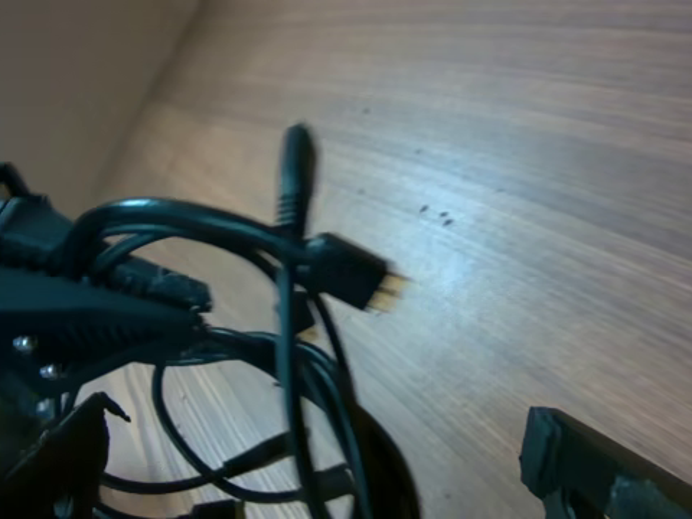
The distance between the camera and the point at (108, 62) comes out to 825 mm.
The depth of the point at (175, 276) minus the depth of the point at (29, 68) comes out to -580 mm.
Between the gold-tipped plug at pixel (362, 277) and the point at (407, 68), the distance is 378 mm.
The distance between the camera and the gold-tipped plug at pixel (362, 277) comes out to 131 mm.
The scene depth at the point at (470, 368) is 316 mm.
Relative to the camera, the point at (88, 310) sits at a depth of 154 mm.
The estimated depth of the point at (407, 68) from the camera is 453 mm.
